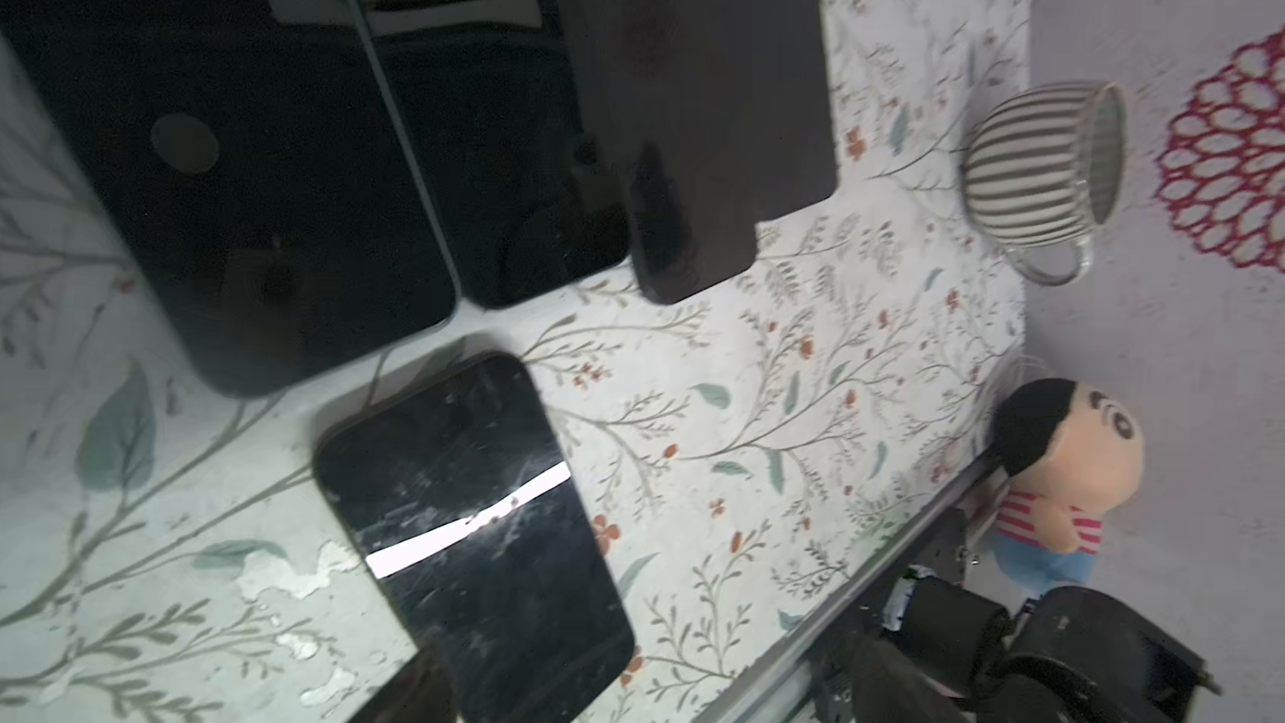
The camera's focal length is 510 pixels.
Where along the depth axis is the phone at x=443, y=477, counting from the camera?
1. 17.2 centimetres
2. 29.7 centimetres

1.

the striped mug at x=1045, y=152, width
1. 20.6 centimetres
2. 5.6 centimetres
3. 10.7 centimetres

3.

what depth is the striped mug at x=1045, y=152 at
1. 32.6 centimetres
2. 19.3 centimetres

1.

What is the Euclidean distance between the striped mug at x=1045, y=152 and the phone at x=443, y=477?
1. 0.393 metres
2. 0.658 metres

1.

